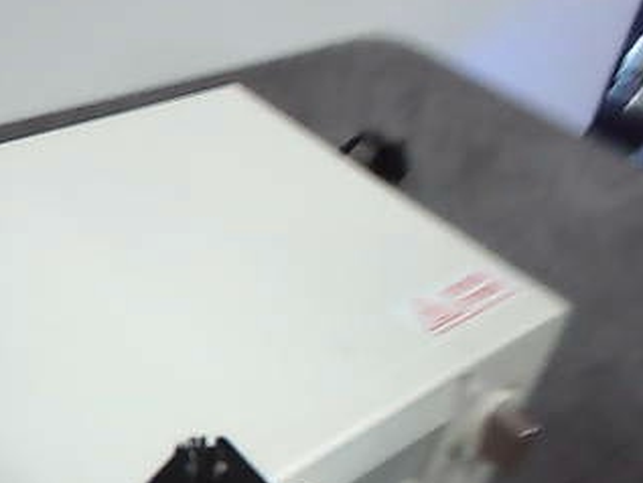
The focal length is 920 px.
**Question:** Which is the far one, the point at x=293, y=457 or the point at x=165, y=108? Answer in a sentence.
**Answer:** The point at x=165, y=108, it's more distant.

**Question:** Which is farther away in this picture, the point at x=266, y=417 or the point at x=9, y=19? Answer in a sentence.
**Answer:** The more distant is the point at x=9, y=19.

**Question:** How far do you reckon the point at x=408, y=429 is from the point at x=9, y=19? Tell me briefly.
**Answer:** Roughly 56 cm in a straight line.

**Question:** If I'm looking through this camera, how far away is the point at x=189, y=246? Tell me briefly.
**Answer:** Roughly 35 cm.

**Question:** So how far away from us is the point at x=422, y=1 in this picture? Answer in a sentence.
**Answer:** It's roughly 113 cm from the lens.

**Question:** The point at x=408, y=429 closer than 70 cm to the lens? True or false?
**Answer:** True

